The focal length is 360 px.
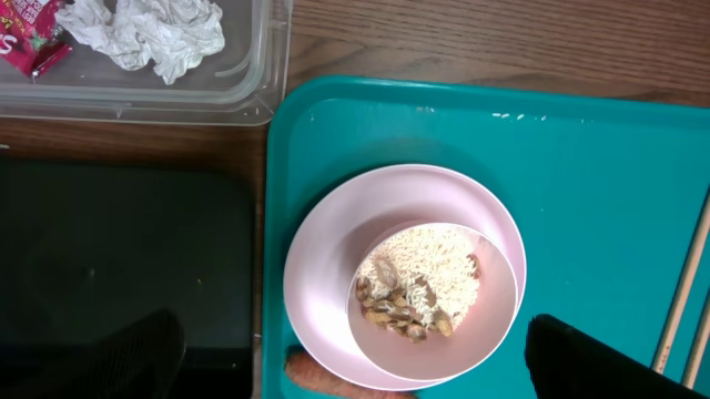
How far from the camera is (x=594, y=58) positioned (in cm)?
27.0

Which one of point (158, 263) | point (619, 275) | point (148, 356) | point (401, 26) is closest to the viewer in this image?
point (148, 356)

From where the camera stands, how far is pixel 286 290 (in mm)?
267

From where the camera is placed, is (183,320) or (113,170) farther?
(183,320)

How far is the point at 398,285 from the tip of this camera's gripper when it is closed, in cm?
17.3

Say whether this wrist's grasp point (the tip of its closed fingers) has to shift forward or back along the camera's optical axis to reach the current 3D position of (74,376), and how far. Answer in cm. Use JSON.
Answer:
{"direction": "back", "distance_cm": 3.5}

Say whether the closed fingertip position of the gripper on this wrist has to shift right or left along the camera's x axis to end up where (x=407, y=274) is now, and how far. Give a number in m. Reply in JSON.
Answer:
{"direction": "right", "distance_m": 0.039}

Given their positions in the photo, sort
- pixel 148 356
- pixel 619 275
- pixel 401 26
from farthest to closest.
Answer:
pixel 619 275 > pixel 401 26 > pixel 148 356

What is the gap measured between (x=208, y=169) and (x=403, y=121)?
0.149m

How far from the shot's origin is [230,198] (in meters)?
0.269

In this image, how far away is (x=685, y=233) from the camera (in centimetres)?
30.4

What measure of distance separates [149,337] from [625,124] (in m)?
0.337

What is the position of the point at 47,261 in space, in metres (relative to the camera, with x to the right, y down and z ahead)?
(-0.235, 0.046, 0.271)

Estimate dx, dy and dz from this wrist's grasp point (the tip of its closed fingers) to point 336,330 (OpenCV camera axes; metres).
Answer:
(-0.015, 0.070, 0.192)

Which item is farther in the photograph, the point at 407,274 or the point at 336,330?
the point at 336,330

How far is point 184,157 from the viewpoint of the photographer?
0.263 meters

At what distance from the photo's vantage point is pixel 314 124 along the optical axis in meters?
0.264

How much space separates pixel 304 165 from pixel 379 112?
0.224 ft

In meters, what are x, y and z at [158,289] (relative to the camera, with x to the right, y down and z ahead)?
(-0.156, 0.070, 0.281)

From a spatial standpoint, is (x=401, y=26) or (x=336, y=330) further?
(x=336, y=330)

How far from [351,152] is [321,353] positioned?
0.517ft

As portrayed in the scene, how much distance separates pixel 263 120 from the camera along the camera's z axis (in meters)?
0.258

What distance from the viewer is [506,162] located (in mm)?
280

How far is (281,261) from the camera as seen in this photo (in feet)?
0.913

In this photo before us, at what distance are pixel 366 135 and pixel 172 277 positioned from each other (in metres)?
0.186

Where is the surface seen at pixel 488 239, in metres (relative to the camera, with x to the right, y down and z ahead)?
(0.094, 0.028, 0.257)

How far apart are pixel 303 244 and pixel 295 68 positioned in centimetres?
12.6
